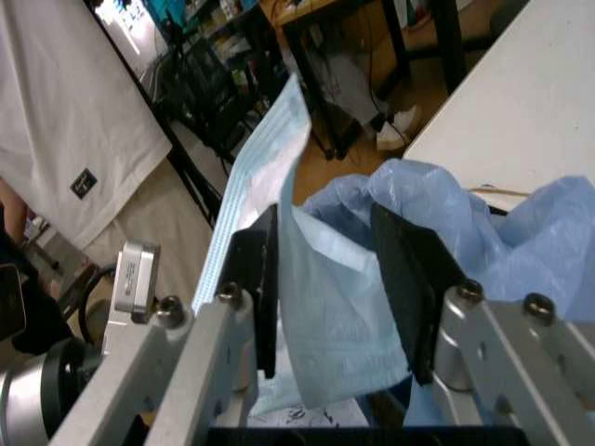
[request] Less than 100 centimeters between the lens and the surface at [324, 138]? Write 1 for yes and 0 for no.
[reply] 0
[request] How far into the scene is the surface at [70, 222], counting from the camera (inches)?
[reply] 27.2 inches
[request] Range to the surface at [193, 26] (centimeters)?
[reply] 297.3 centimeters
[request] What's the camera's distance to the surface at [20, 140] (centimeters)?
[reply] 61.5 centimeters
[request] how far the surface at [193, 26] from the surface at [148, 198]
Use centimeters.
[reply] 274.3 centimeters
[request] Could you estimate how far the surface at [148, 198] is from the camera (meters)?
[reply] 0.730 meters
